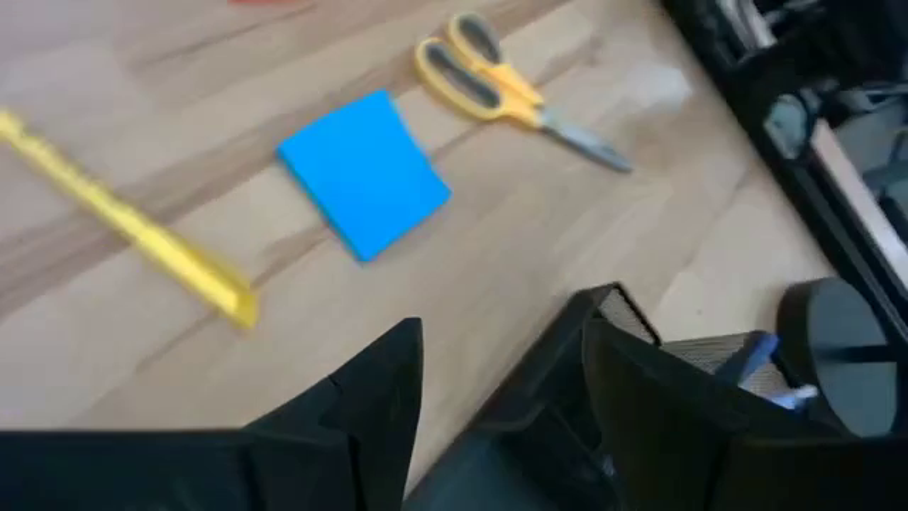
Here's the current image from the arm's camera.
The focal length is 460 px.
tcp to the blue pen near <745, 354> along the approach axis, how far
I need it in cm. 10.8 centimeters
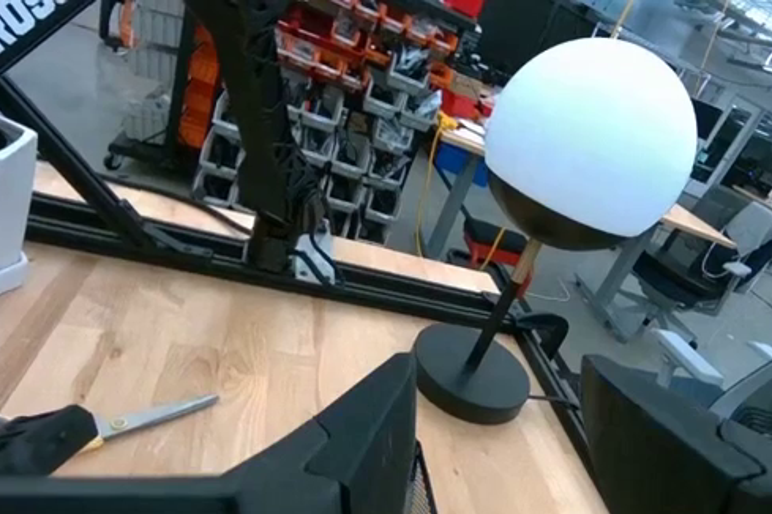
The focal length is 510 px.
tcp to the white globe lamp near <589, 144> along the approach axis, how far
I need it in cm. 35.1 centimeters
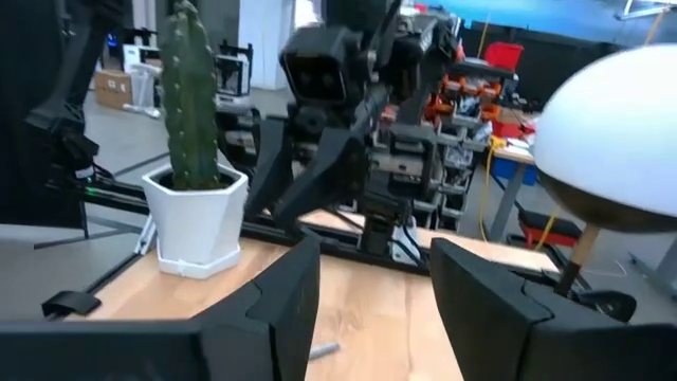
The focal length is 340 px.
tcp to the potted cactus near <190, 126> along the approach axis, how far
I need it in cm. 35.0 centimeters
